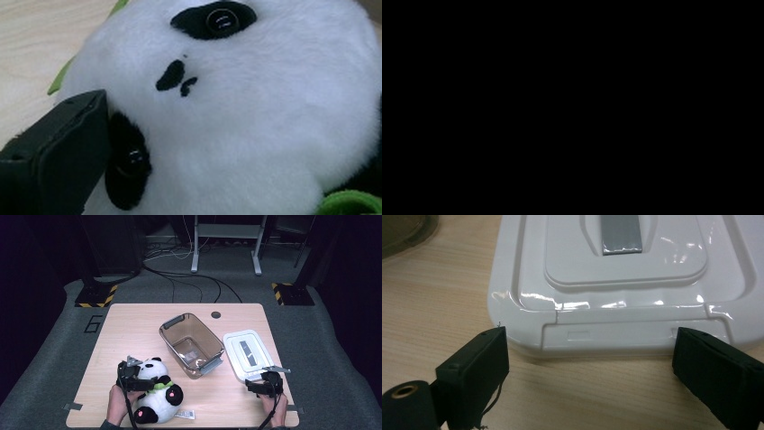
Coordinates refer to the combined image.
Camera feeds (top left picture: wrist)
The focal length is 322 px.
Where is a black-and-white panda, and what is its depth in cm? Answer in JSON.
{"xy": [234, 129], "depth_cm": 7.3}
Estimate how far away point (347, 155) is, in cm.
7.9
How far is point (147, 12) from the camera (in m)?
0.098
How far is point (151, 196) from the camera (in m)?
0.079
